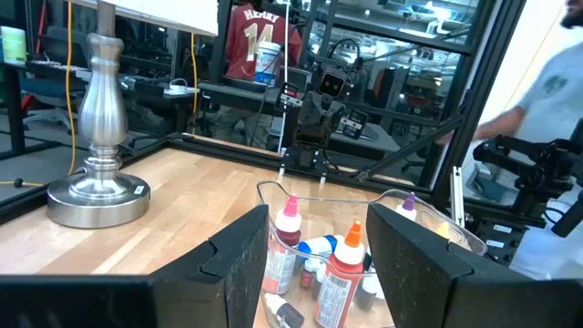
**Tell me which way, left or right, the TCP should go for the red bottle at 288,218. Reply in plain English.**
I'm going with left.

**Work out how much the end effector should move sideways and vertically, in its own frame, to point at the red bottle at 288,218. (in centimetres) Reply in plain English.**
It's 1.7 cm to the left and 10.0 cm down.

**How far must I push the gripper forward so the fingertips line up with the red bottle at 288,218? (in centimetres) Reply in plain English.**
Roughly 17.7 cm.

